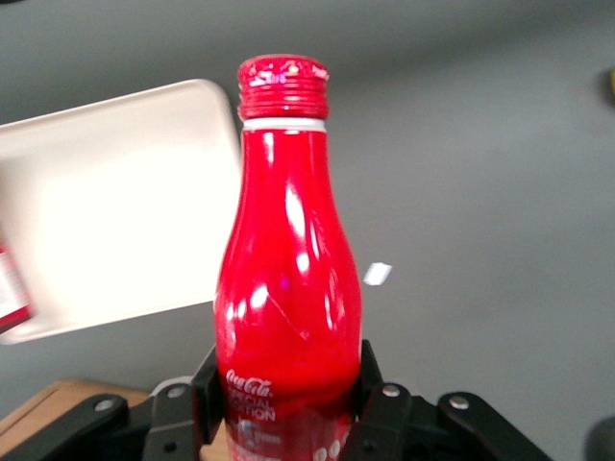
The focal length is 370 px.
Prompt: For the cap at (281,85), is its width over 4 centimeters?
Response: no

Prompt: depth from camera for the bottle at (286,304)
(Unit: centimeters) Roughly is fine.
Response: 11 centimeters

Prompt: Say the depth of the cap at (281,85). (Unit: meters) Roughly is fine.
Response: 0.11 meters

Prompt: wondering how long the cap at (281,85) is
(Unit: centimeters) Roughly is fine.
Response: 3 centimeters

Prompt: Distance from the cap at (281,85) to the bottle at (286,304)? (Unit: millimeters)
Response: 65 millimeters

